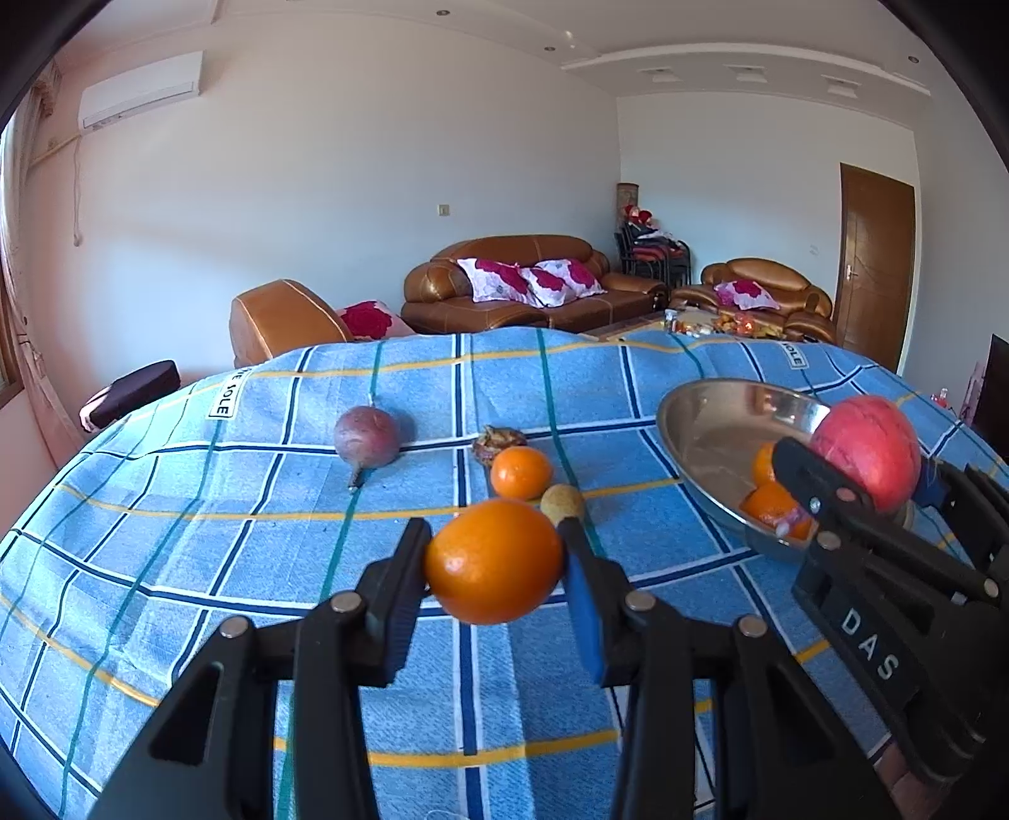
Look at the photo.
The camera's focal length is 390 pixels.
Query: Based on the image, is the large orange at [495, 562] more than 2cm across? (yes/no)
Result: yes
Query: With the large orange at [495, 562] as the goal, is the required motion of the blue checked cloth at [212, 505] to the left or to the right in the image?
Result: right
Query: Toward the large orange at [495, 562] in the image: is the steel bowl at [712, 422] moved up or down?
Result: down
